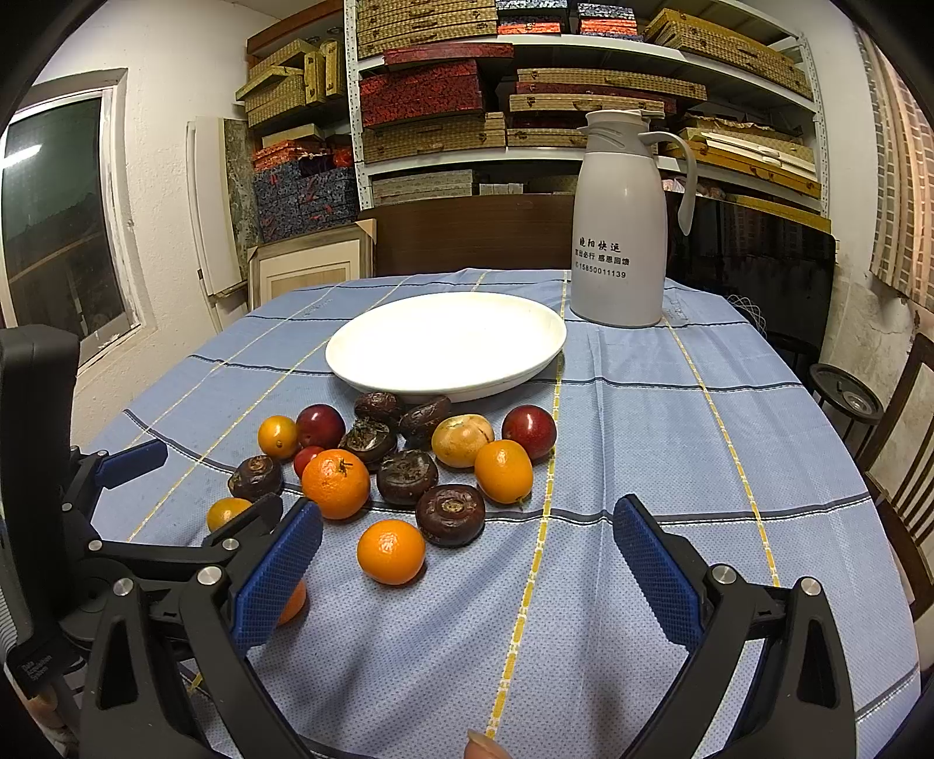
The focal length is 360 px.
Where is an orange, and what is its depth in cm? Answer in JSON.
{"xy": [390, 549], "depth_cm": 16.6}
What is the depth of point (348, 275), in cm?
126.0
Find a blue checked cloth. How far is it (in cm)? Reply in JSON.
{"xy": [387, 673], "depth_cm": 13.1}
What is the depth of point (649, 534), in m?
0.086
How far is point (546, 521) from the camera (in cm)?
20.4
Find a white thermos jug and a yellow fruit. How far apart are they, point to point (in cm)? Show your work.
White thermos jug: pixel (620, 219), depth ≈ 37.7 cm
Yellow fruit: pixel (462, 436), depth ≈ 23.5 cm
Gap across the image ≈ 31.1 cm
Depth gap = 37.7 − 23.5 = 14.2 cm
Straight-line distance = √(gap across the image² + depth gap²) = √(31.1² + 14.2²) = 34.2 cm
